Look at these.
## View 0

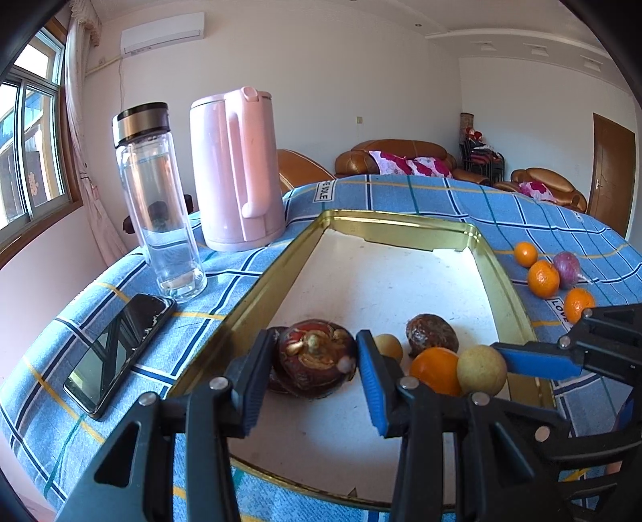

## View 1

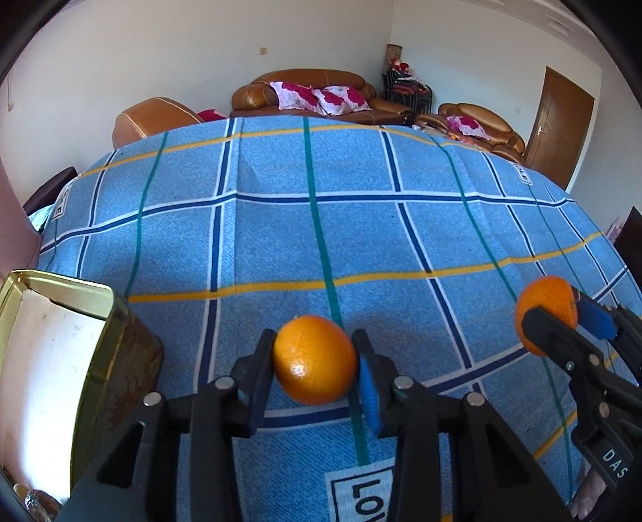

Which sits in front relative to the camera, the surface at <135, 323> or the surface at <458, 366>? surface at <135, 323>
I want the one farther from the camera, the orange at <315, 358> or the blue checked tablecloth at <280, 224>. blue checked tablecloth
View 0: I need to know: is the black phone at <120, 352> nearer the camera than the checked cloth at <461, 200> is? Yes
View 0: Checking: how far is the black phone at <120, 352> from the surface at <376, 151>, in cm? 272.1
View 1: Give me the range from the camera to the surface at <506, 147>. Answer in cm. 210.7
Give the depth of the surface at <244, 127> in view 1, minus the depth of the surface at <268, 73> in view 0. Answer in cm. -157.2
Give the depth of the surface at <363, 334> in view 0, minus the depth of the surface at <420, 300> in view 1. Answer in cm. -4.3
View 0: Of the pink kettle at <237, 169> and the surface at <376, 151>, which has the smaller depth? pink kettle at <237, 169>
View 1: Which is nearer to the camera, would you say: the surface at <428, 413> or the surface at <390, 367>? surface at <428, 413>
